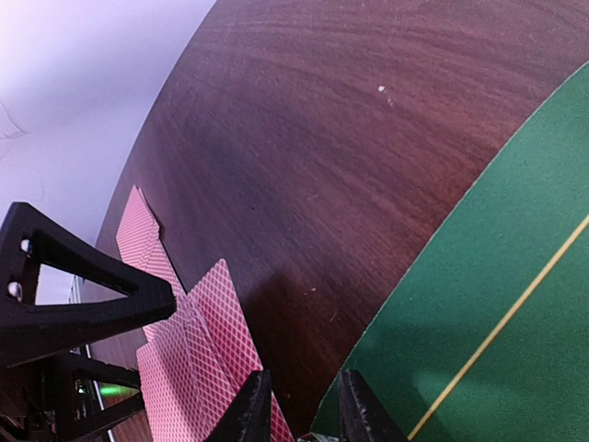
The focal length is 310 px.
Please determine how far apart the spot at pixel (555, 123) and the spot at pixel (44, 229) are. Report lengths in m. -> Best guess: 0.188 metres.
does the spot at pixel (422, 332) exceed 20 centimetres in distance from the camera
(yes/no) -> no
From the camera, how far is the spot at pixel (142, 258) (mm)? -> 241 millimetres.
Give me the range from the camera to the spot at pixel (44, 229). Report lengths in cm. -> That's 9.5 centimetres.
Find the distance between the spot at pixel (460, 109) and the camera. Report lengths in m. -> Somewhere near 0.100 metres.
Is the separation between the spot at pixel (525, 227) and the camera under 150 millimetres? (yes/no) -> yes
